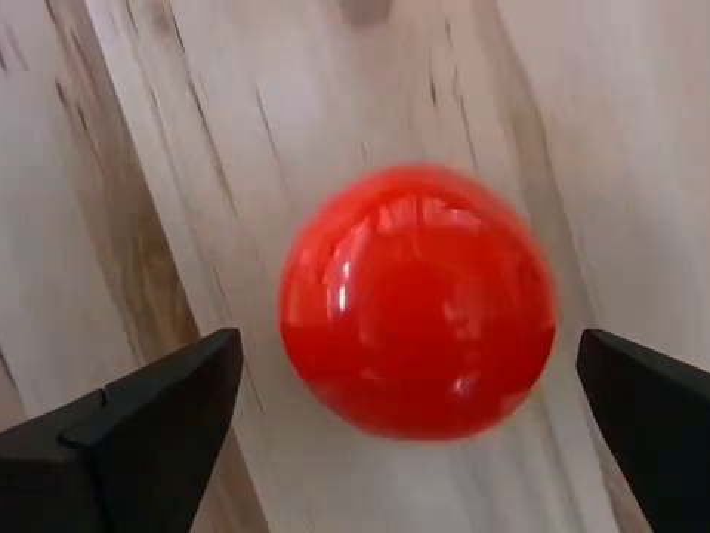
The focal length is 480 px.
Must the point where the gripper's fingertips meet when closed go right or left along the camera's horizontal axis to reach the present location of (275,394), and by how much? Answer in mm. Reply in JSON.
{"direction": "left", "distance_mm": 35}

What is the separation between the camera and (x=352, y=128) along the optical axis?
118mm

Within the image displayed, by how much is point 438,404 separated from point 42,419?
0.06 meters

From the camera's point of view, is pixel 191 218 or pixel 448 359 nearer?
pixel 448 359

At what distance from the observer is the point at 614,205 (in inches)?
4.85

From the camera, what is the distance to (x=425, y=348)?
8.4 cm

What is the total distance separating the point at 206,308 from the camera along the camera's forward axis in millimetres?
117

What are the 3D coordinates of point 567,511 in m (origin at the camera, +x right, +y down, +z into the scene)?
(0.057, 0.066, 0.125)

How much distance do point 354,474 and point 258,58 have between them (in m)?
0.10

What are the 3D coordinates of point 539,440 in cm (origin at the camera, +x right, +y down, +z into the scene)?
(4.9, 4.6, 12.4)

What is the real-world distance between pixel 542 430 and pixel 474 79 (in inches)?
3.65

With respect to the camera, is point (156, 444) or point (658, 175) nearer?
point (156, 444)

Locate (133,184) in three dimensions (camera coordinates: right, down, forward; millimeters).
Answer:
(-52, -19, 115)

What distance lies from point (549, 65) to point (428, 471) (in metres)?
0.11

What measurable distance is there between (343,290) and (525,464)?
0.08 m

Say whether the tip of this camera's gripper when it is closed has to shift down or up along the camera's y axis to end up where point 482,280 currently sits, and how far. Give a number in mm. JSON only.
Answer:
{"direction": "up", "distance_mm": 18}

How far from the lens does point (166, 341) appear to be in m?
0.12

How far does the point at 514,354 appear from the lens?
8.7 cm

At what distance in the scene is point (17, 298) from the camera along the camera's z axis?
11.4cm

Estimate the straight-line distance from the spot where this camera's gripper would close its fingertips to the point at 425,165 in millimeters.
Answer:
47

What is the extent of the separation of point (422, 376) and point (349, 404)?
1.6 centimetres

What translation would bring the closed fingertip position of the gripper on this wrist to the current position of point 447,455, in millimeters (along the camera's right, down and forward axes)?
(9, 29, 13)

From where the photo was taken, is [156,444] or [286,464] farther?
[286,464]

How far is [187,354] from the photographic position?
0.296ft

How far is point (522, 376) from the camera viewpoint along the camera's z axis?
0.09 m
